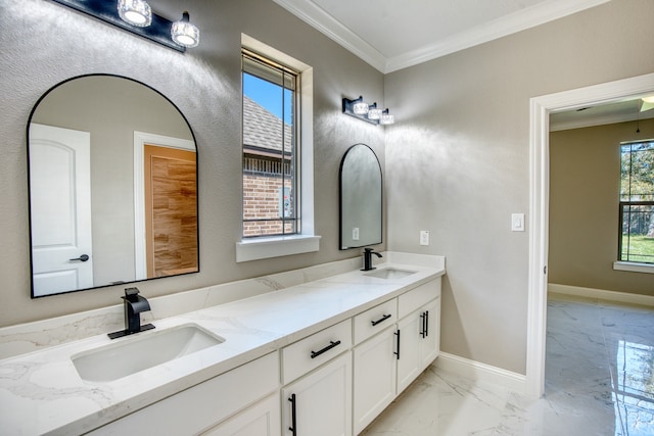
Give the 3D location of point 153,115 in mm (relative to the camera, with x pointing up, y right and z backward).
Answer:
(446, -756, -1344)

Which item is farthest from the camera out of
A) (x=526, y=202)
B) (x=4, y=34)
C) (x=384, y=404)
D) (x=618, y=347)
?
(x=618, y=347)

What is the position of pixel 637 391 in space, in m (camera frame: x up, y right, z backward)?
(-1.23, 2.20, -2.19)

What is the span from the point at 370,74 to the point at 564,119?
3549 mm

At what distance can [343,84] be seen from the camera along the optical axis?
2348mm

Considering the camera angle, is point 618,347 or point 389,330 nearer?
point 389,330

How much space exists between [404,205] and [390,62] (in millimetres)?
1275

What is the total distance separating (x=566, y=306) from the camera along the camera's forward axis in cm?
411

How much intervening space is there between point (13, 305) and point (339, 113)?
6.65ft

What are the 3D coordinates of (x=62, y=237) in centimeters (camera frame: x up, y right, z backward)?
(-7, -96, -112)

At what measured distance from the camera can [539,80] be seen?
82.6 inches

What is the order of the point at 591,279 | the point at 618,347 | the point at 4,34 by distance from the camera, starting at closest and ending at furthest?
the point at 4,34 < the point at 618,347 < the point at 591,279

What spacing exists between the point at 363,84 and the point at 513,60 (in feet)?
3.57

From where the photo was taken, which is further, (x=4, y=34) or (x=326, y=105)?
(x=326, y=105)

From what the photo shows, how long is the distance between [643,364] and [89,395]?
149 inches

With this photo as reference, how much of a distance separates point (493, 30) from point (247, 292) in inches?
97.0

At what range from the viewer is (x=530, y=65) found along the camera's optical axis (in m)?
2.12

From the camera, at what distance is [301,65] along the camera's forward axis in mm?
2057

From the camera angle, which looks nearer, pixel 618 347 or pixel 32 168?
pixel 32 168

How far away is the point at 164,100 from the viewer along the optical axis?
1.37 m

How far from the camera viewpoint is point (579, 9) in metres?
1.93

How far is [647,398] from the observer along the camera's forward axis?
82.8 inches

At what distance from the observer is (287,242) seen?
1891 mm
